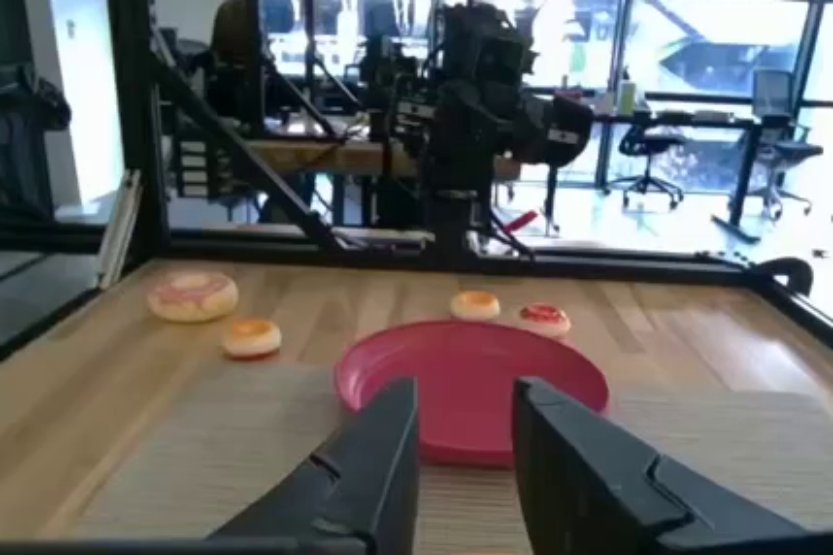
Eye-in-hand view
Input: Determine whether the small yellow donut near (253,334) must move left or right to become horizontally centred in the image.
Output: right
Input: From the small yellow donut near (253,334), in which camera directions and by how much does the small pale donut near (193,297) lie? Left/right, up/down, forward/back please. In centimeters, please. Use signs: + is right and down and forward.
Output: (-7.1, -3.2, 5.8)
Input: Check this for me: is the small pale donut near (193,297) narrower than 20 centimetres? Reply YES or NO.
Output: YES.
